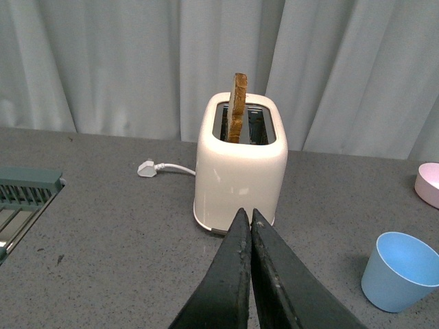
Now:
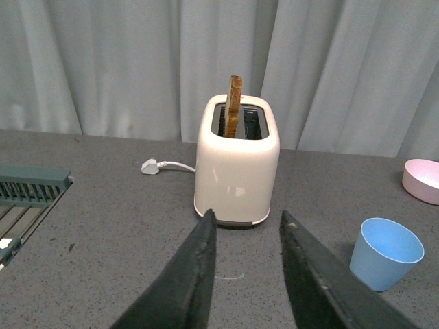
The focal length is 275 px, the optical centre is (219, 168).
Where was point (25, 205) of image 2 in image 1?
[15, 208]
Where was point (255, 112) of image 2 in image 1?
[260, 112]
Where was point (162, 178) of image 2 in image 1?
[160, 181]
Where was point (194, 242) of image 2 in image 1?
on the gripper
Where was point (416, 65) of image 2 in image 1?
[433, 62]
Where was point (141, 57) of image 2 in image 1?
[138, 51]
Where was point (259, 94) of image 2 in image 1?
[264, 93]
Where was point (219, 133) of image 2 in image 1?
[222, 136]
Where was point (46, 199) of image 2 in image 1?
[37, 202]
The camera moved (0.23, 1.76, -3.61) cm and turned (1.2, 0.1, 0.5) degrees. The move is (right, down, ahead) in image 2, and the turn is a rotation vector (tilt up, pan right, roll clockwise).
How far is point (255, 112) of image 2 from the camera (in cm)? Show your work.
Same point in image 1: (260, 112)
Lens distortion: small
Corrected for the turn = (260, 112) rotated by (-1.2, -0.1, -0.5) degrees = (259, 118)
Parallax in y = 118 − 112 = 6 px, too small to triangulate
Estimated depth ≈ 51.1 cm
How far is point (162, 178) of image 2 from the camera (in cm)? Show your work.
Same point in image 1: (160, 181)
Lens distortion: small
Corrected for the turn = (160, 181) rotated by (-1.2, -0.1, -0.5) degrees = (160, 187)
Parallax in y = 187 − 178 = 9 px, too small to triangulate
Estimated depth ≈ 58.7 cm
